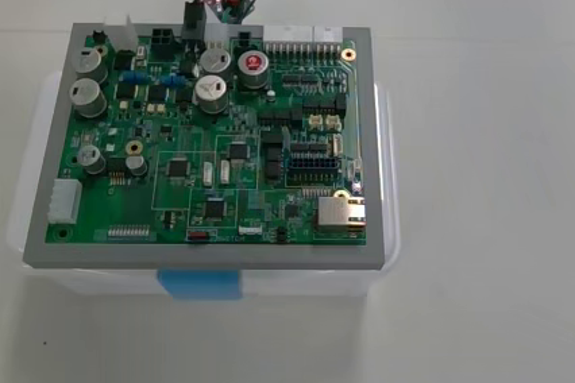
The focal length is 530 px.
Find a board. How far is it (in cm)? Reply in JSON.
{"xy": [269, 163], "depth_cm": 29.7}
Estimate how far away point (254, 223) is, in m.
0.288
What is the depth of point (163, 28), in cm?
32.1
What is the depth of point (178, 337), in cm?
40.4
